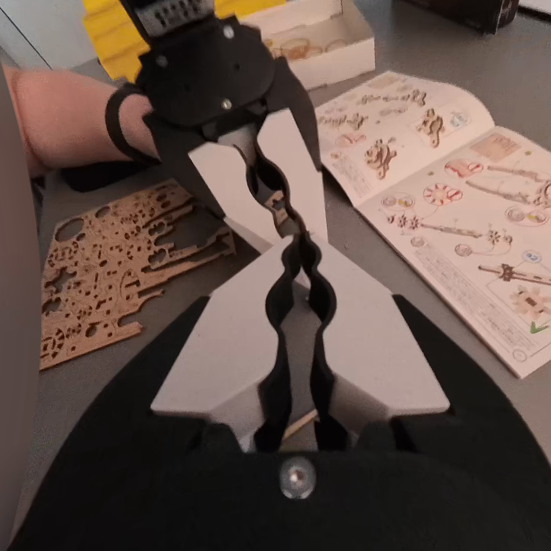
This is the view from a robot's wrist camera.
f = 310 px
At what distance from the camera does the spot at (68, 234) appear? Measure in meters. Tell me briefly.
It's roughly 0.336 meters from the lens.

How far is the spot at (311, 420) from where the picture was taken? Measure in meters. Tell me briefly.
Approximately 0.177 meters.

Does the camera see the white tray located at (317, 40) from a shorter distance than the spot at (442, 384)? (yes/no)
No.

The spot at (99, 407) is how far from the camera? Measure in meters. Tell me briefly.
That's 0.070 meters.

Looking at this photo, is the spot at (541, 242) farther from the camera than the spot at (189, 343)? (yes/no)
Yes.

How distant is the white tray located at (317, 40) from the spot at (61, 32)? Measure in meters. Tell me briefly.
Best guess: 2.682 meters.

